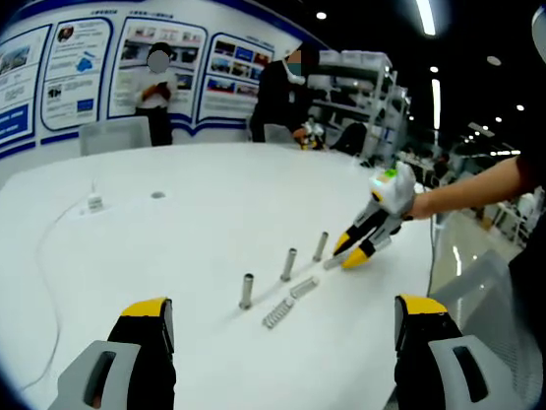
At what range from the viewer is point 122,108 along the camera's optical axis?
4.696 feet

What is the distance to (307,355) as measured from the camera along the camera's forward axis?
0.20 m

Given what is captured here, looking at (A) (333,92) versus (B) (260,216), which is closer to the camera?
(B) (260,216)

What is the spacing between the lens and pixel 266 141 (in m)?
1.51

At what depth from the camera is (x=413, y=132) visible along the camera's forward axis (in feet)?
11.55

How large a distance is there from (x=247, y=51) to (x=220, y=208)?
2.46 meters

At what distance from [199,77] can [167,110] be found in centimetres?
50.1

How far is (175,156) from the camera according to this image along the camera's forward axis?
0.81 m

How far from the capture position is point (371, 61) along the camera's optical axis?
1.81 metres

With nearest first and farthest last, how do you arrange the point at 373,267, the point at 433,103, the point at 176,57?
1. the point at 373,267
2. the point at 176,57
3. the point at 433,103

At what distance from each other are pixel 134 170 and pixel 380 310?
78.6cm

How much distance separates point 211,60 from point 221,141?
1.02 metres

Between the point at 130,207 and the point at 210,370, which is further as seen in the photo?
the point at 130,207

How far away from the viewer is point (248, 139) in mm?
2738

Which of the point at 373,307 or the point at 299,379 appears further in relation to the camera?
the point at 373,307

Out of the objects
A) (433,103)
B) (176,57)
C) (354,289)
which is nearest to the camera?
(354,289)

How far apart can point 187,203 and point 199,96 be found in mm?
2015

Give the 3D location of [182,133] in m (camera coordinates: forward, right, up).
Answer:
(2.058, -1.005, 0.782)

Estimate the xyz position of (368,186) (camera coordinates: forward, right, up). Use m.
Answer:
(0.910, 0.450, 0.085)

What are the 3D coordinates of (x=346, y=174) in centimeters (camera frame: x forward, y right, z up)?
(103.8, 38.6, 15.7)

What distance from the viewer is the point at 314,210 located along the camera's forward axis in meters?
0.56

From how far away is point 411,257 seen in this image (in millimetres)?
415

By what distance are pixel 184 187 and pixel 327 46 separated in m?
3.81
